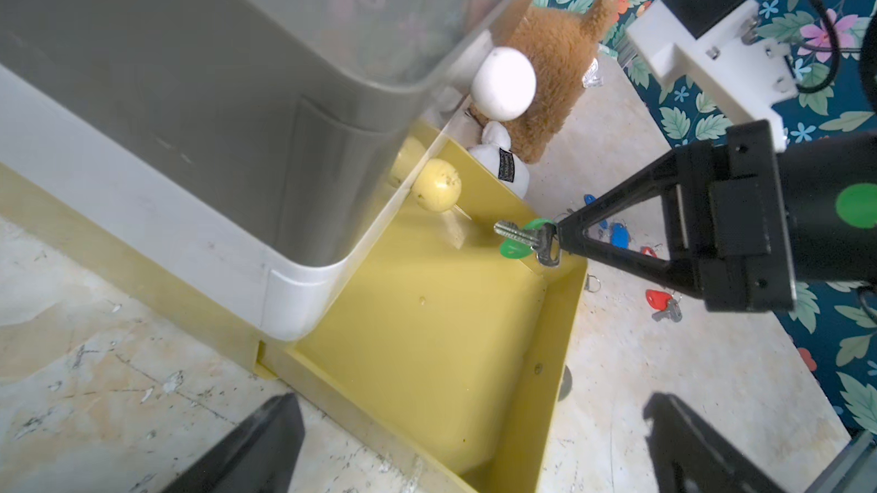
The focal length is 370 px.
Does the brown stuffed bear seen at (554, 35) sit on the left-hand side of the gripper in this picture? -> no
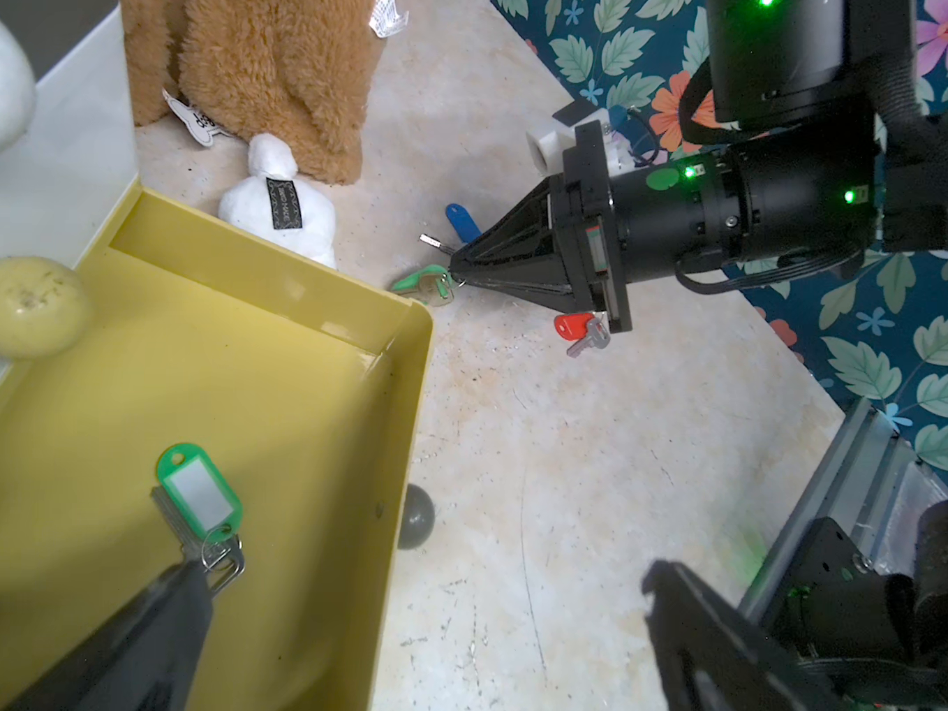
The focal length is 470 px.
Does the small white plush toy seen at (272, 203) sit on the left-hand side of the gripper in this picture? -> yes
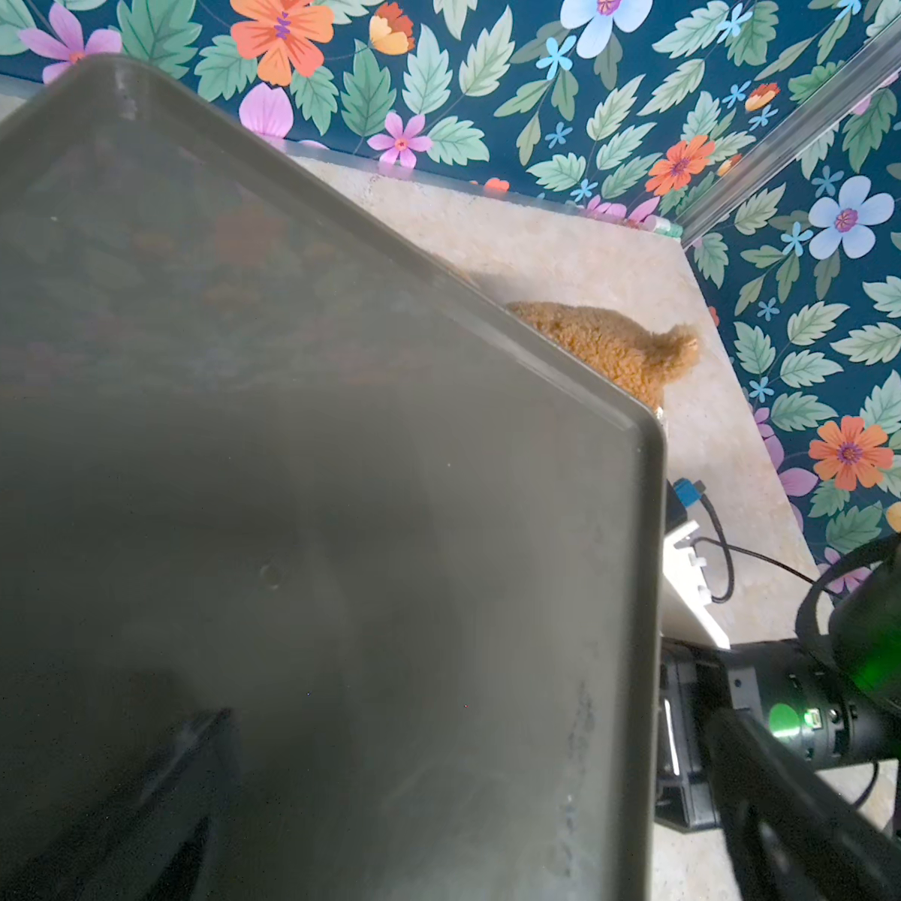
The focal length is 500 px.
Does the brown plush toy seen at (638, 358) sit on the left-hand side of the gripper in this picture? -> no
